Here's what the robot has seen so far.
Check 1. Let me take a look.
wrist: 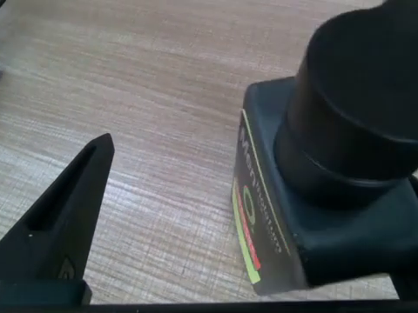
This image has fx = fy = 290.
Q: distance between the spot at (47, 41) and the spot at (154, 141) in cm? Around 14.3 cm.
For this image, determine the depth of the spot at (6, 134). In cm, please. Around 19.9 cm.
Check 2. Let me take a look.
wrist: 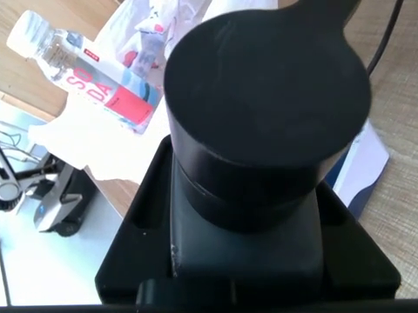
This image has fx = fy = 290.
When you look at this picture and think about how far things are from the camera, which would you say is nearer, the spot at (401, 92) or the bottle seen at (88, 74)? The spot at (401, 92).
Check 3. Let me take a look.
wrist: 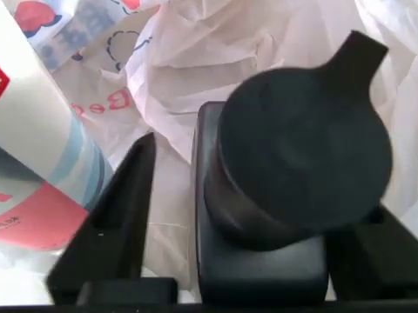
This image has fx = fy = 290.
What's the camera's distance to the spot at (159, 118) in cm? Around 19.1 cm.
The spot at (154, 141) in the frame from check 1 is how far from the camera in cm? Around 19.7 cm.
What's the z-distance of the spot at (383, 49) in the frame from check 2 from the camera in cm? Around 23.9 cm.
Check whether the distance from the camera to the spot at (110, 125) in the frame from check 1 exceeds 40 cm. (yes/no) No.
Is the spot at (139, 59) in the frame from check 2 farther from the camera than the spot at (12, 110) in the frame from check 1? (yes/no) Yes.
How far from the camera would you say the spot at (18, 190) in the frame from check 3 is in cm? Around 7.7 cm.
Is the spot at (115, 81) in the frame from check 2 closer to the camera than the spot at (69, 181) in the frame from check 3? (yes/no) No.
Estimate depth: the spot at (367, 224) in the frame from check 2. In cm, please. Around 20.5 cm.
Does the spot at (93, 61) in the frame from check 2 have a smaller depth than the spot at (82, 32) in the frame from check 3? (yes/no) No.
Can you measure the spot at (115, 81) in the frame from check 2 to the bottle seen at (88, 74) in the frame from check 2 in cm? Around 2.9 cm.
